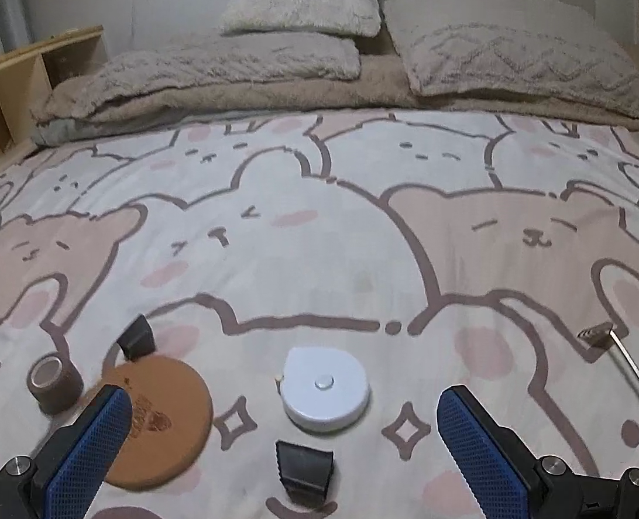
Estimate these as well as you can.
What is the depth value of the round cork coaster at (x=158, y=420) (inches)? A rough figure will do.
Approx. 7 in.

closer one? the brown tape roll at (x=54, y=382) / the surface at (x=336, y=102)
The brown tape roll at (x=54, y=382).

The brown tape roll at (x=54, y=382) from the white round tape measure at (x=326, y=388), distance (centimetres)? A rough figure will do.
Approx. 19 cm.

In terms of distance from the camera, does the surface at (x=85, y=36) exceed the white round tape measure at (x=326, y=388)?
Yes.

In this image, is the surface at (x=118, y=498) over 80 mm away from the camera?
Yes.

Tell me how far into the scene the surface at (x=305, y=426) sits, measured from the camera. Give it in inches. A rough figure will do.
Approx. 7 in.

